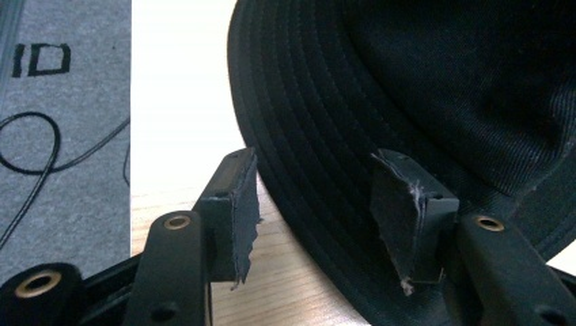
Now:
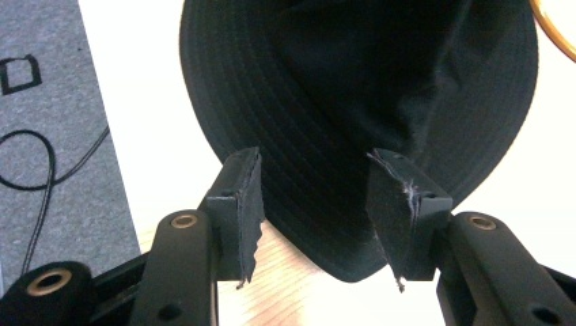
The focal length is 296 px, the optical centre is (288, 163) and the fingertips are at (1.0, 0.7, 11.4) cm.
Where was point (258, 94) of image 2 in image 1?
[316, 86]
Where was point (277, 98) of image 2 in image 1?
[341, 93]
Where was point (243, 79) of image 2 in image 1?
[301, 68]
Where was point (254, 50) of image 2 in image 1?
[319, 38]
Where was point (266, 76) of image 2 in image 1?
[331, 67]
